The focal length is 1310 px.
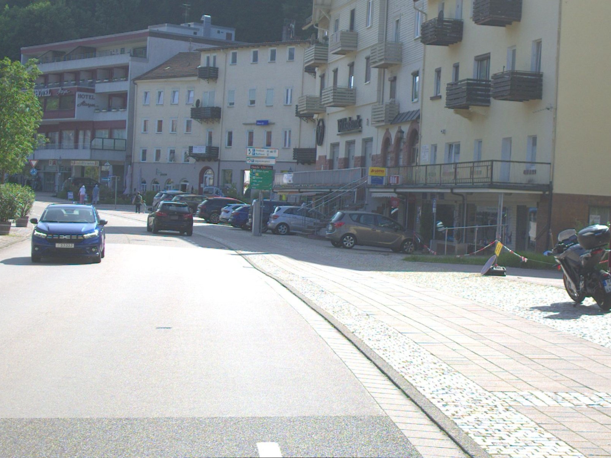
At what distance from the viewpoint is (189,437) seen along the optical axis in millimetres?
8755

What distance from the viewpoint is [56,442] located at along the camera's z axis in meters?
8.53

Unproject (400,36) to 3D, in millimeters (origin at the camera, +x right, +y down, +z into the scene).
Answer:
(5296, -10728, 73250)

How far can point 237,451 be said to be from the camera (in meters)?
8.30

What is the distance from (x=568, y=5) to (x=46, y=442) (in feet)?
143

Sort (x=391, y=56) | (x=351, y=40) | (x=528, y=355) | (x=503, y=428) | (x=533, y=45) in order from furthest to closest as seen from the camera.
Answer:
(x=351, y=40)
(x=391, y=56)
(x=533, y=45)
(x=528, y=355)
(x=503, y=428)

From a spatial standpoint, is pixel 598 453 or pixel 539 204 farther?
pixel 539 204

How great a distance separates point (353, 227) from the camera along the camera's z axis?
54.3 m

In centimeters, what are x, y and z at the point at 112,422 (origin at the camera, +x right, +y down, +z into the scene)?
(-137, 137, 930)

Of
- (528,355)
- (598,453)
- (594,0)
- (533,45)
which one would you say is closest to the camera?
(598,453)

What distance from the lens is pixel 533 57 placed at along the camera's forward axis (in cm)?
5259

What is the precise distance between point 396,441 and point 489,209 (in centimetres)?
4871

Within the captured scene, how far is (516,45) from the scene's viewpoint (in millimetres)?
54588

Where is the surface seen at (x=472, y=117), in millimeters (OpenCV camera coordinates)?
(7574, -5033, 59343)

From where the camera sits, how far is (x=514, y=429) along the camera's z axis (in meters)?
9.22

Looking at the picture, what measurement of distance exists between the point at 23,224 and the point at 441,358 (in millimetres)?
38073

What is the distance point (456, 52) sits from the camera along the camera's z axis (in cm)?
6247

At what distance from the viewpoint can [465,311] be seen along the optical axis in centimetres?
2027

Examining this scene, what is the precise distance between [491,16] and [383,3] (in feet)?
72.8

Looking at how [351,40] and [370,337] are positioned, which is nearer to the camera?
[370,337]

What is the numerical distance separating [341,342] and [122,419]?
6060 millimetres

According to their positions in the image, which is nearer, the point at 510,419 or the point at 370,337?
the point at 510,419

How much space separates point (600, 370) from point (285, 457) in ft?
19.2
